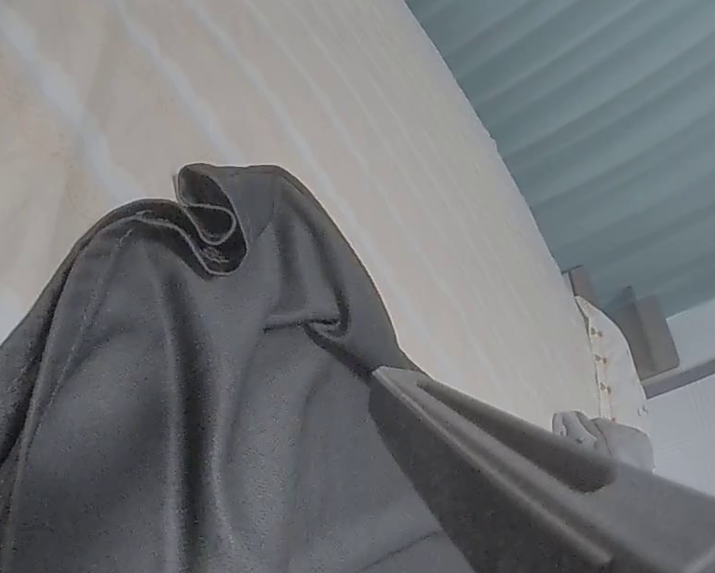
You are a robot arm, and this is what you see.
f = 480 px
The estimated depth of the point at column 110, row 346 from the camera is 145 millimetres.
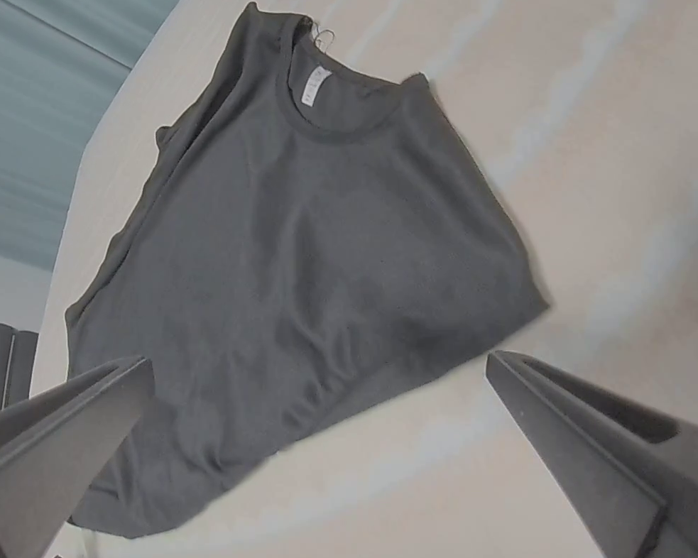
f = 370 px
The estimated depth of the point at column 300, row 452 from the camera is 195 millimetres.
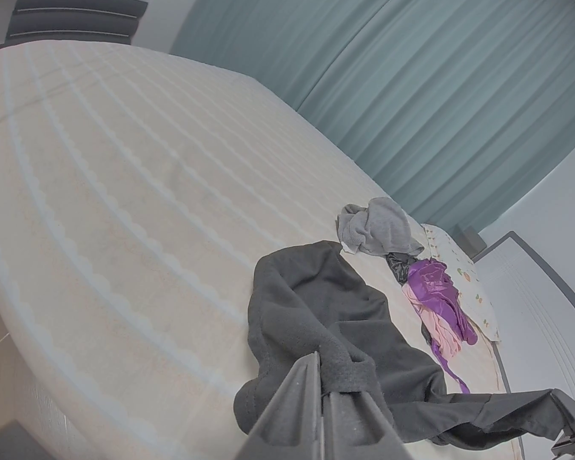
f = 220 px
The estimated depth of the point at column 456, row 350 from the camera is 407 millimetres.
